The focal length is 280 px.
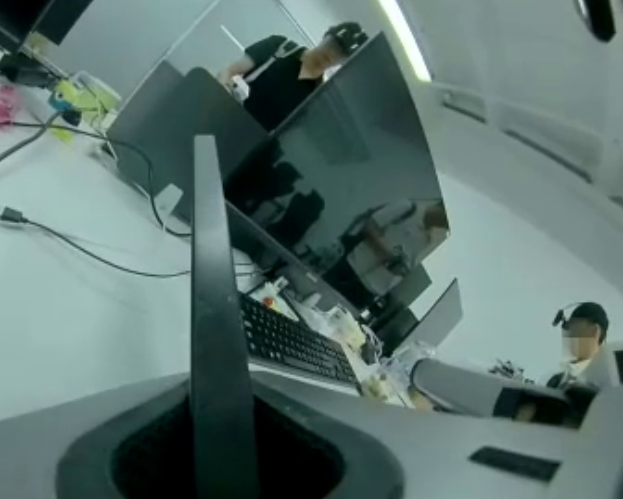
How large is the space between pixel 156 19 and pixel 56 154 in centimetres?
242.9

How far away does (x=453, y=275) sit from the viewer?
2.865 metres

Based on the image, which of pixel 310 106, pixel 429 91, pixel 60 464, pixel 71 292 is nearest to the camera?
pixel 60 464

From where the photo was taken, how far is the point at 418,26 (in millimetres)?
2692

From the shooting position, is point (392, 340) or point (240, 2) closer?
point (392, 340)

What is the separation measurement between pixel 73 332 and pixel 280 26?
3.041m

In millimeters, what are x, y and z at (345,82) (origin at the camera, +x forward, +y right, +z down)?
(376, 61, -233)

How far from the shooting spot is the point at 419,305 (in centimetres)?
286.0

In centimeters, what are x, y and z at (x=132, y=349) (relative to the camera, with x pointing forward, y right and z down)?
(19.3, -14.3, 8.8)

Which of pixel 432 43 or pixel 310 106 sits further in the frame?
pixel 432 43

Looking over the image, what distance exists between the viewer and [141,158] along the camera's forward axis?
402 millimetres

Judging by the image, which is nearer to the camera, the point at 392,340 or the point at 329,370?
the point at 329,370

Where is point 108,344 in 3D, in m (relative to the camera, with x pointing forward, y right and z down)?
(0.175, -0.154, 0.079)

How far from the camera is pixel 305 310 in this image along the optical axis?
2.363 ft

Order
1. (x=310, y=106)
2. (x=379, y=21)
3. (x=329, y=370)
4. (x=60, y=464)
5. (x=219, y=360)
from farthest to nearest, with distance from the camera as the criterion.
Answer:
(x=379, y=21), (x=329, y=370), (x=310, y=106), (x=219, y=360), (x=60, y=464)

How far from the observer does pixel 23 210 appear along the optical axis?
0.550 ft

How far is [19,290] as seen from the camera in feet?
0.412

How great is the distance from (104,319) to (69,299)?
0.115 feet

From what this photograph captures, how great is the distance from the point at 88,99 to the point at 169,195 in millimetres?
257

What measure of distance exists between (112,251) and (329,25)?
324.7cm

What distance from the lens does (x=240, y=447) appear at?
0.069 m

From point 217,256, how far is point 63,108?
44.7 cm

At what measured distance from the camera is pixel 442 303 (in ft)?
3.840
